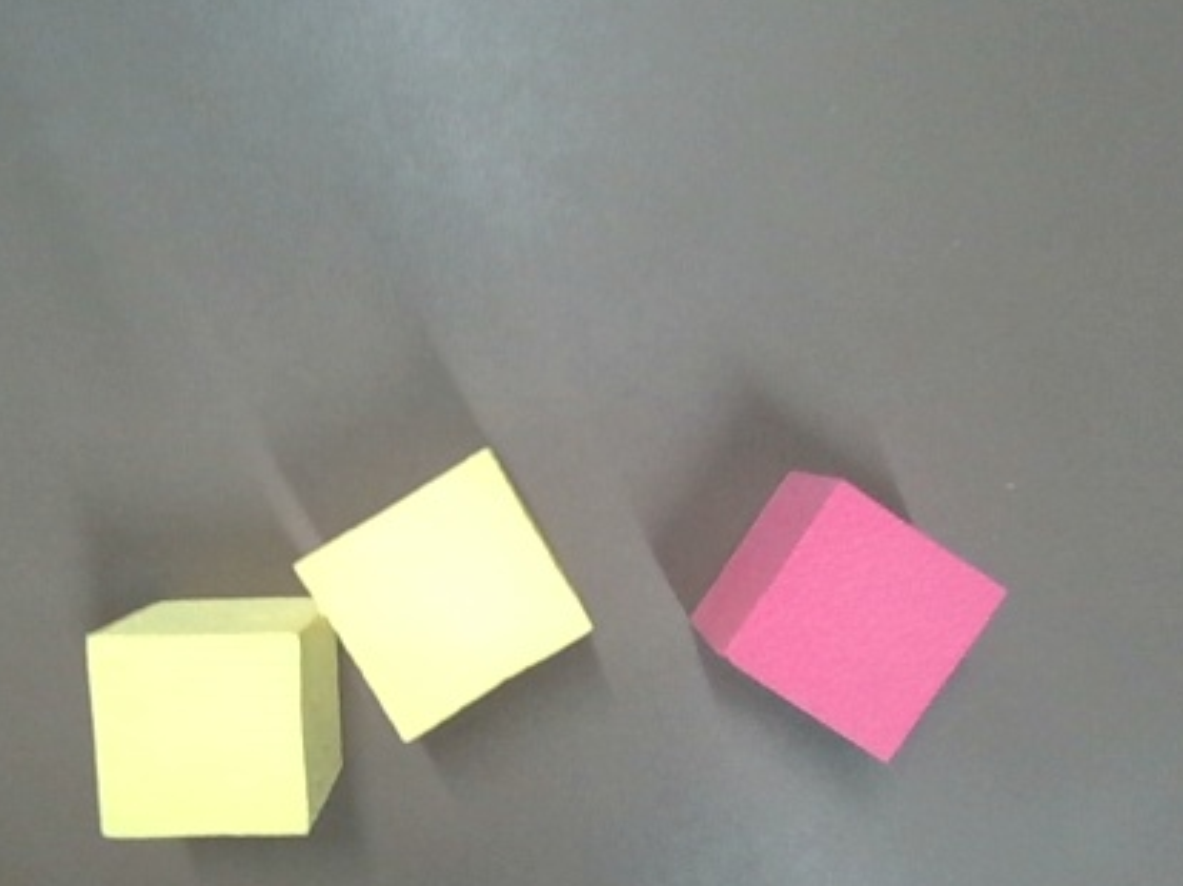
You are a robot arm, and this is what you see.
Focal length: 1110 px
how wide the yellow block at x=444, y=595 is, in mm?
63 millimetres
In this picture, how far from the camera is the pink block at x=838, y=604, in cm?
31.5 centimetres
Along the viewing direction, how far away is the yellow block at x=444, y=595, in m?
0.313 metres
